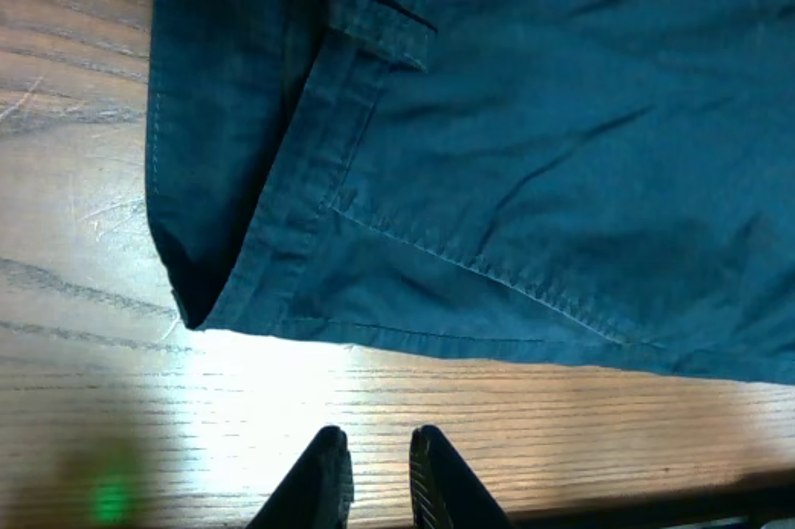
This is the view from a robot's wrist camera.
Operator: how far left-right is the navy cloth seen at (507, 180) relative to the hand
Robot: It's 4.8 centimeters right.
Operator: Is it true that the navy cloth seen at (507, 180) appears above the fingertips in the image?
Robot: Yes.
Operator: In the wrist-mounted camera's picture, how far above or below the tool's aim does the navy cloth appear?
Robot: About 2.2 centimeters up.
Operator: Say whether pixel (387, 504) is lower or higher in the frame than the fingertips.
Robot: In the frame, pixel (387, 504) appears lower than the fingertips.
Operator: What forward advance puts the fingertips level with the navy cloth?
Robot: Roughly 11.3 centimeters.
